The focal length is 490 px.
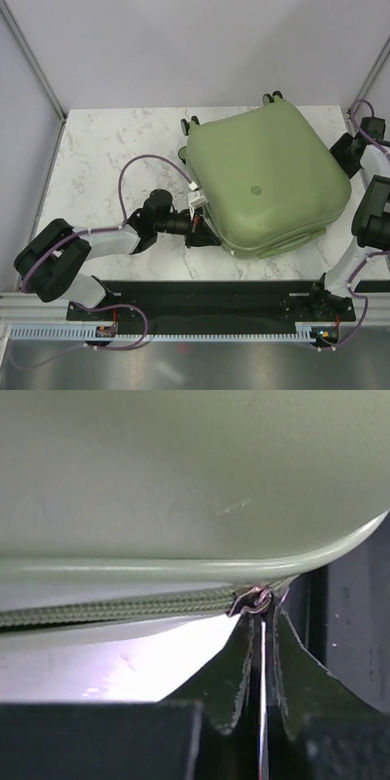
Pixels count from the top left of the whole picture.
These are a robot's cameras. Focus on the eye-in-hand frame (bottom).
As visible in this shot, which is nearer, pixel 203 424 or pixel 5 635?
pixel 203 424

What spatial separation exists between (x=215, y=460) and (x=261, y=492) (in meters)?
0.013

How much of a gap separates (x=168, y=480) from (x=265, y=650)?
42 millimetres

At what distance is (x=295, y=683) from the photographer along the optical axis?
87mm

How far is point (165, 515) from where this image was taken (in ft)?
0.362

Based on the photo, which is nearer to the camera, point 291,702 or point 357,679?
point 291,702

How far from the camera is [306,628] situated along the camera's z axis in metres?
0.305

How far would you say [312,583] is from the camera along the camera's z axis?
0.319 metres

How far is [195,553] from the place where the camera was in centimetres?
12.3

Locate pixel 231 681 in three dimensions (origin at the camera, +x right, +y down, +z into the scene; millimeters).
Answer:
(7, 18, 90)

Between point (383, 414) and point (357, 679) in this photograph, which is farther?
point (357, 679)

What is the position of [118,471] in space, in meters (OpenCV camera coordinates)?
(-0.015, -0.023, 0.099)

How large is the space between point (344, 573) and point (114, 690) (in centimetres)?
17.5

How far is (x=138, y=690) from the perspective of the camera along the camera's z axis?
0.791 ft

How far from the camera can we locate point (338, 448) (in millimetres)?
91

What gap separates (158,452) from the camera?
94 mm

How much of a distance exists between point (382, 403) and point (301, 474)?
0.021 meters
